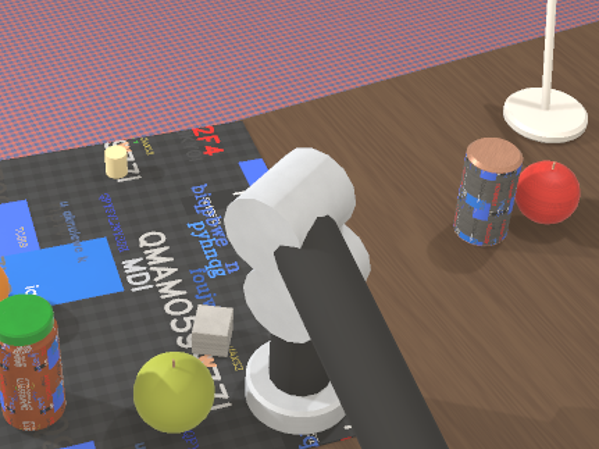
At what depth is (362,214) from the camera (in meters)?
1.485

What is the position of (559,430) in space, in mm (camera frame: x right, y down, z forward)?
(269, 213, 1245)

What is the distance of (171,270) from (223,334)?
0.149 m

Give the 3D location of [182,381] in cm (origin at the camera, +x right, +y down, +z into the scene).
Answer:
(-11.3, 15.2, 117.0)

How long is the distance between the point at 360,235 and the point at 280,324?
34.4 cm

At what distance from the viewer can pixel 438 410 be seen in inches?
49.44

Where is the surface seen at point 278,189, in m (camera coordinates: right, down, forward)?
(-0.019, -0.031, 1.068)

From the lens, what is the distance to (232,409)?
48.81 inches

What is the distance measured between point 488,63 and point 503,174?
42.5cm

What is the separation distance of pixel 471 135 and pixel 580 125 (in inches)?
5.82

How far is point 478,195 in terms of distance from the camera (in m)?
1.400

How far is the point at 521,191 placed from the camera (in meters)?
1.460

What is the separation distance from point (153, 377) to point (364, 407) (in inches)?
10.47

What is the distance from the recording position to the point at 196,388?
3.853ft

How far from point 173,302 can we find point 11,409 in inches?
9.36

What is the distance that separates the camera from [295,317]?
1.115 meters

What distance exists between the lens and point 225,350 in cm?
128.6

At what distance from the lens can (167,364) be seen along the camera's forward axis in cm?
118.2
